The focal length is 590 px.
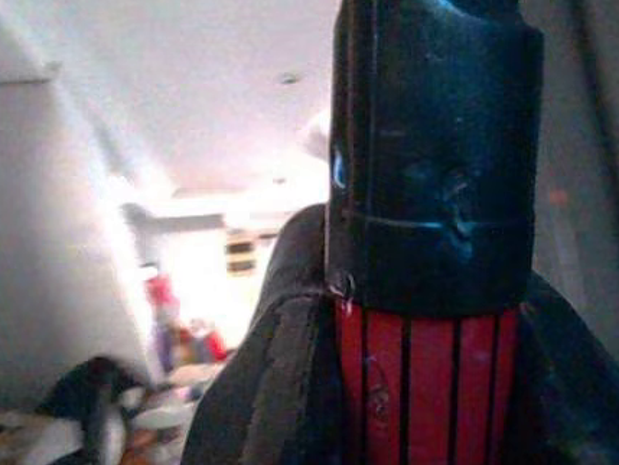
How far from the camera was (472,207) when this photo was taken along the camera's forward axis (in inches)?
2.33

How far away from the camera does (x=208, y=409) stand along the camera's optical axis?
0.201 feet

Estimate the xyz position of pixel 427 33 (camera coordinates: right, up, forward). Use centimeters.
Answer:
(1.2, 2.0, 5.7)

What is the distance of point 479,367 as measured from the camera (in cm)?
6.1

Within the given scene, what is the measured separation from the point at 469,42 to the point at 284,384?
38 millimetres

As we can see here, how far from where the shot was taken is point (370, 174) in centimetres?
6.1

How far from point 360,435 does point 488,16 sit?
0.151ft

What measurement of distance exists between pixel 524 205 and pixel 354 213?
0.018m

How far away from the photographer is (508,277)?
61 millimetres

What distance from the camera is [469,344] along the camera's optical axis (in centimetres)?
6.1

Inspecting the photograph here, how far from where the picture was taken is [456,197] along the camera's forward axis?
0.194 ft

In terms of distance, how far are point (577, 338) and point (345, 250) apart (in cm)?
2.7

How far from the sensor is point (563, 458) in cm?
5.3

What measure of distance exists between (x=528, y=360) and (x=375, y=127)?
0.098 feet

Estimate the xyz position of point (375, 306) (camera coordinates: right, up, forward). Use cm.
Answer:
(0.7, -0.8, 6.2)

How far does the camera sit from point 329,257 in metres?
0.068

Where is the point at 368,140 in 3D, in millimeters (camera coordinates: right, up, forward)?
(6, 9, 60)
